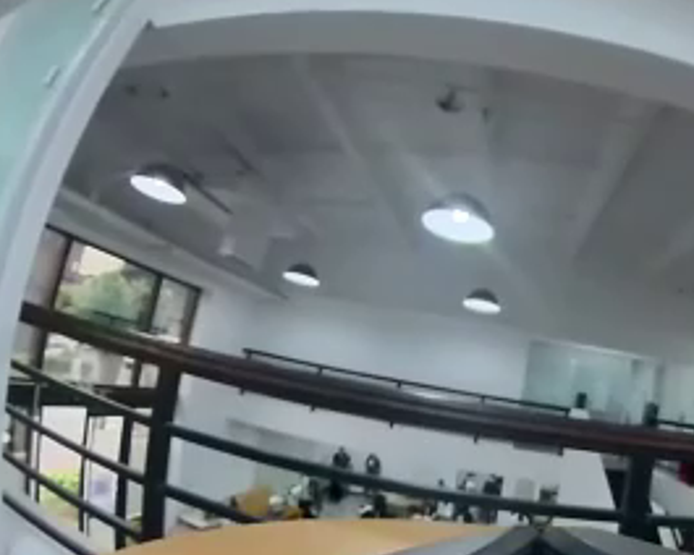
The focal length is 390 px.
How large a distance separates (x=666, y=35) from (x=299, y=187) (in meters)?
4.82

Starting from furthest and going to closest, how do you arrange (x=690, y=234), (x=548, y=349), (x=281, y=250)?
(x=281, y=250) > (x=548, y=349) > (x=690, y=234)

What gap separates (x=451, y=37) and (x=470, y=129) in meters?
2.31

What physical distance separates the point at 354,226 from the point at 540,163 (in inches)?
121.49

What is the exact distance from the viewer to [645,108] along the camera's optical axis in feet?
7.70

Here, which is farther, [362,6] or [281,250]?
[281,250]

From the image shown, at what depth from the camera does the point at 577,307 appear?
16.652 ft

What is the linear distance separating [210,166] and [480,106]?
3638mm

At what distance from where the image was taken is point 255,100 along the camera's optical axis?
4027 millimetres

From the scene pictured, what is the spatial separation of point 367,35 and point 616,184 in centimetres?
316.5

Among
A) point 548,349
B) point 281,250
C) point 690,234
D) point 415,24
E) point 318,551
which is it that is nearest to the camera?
point 318,551

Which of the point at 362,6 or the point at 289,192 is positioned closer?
the point at 362,6

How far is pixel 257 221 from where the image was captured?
494.0cm

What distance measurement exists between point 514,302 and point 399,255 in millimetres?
1884

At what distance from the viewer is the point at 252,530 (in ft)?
1.86

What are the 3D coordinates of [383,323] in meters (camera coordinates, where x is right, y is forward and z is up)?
(0.534, 6.173, -0.693)

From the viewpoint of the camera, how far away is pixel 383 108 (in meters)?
3.52

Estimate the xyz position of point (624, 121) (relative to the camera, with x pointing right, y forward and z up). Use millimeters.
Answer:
(2058, 2561, 1358)

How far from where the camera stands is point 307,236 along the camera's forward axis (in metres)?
6.46

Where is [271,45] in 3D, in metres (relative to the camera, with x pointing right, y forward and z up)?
(-0.342, 1.554, 0.879)

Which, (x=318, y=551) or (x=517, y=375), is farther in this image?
(x=517, y=375)

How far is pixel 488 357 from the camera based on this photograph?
216.56 inches

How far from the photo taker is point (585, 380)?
4.88m
